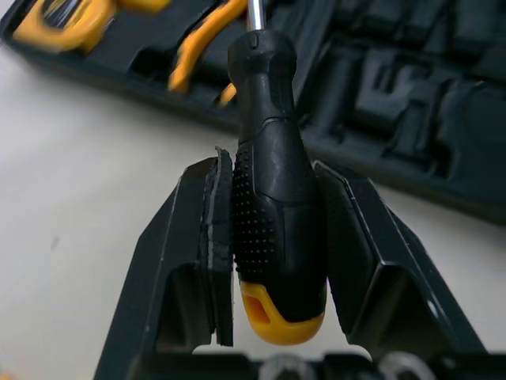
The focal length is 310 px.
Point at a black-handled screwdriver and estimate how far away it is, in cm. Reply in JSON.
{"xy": [273, 198], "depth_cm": 7.8}
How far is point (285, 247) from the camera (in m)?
0.074
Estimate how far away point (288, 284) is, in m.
0.074
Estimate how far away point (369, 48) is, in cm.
20.7
